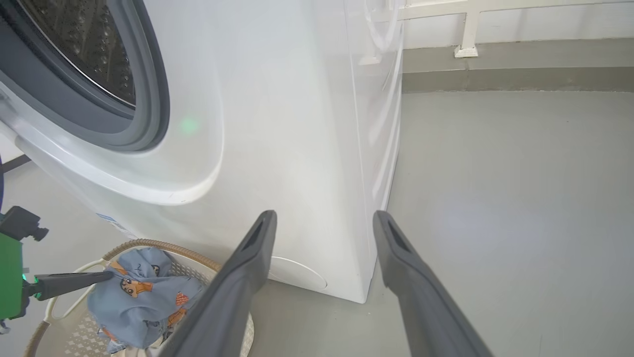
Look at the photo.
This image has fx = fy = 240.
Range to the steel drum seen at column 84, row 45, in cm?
About 37.2 cm.

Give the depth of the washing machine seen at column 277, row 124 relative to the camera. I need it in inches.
I'd estimate 6.4 in.

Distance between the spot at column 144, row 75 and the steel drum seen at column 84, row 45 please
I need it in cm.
About 32.3 cm, straight-line.

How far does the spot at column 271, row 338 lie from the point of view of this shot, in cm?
About 36.7 cm from the camera.

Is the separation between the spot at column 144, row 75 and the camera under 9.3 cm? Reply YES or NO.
NO

